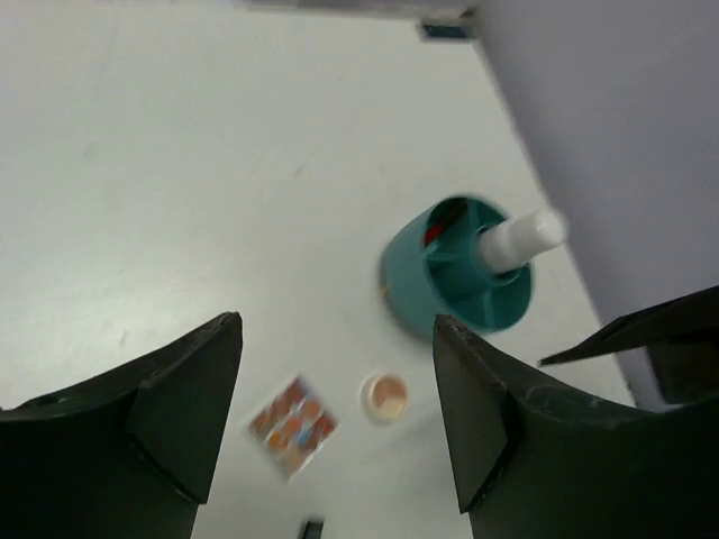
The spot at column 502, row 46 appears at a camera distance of 722 mm.
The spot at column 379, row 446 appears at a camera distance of 451 mm.
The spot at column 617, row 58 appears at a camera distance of 591 mm.
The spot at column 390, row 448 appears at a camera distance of 455 mm.
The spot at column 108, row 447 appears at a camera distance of 70 mm.
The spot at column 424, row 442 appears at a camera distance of 474 mm.
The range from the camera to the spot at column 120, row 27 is 454 mm.
